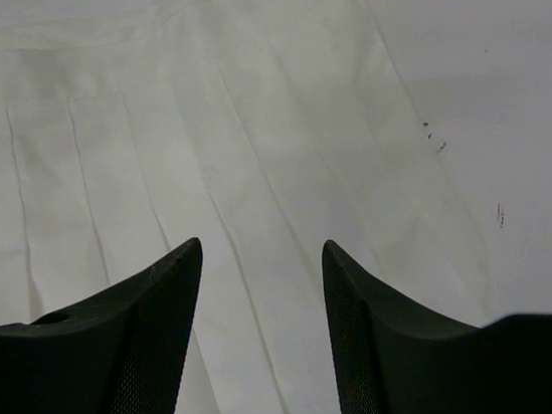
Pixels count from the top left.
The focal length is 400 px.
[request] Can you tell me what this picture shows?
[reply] Two dark gripper fingers reach up from the bottom of a dim view of pale cloth with long folds, lying on a light surface with a few small dark marks.
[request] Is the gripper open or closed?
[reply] The gripper is open, with a gap between its two fingers.
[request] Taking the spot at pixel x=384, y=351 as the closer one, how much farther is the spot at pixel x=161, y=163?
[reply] About 210 mm.
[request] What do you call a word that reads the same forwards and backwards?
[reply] A palindrome
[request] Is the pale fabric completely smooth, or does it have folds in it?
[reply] It has several long folds running through it.
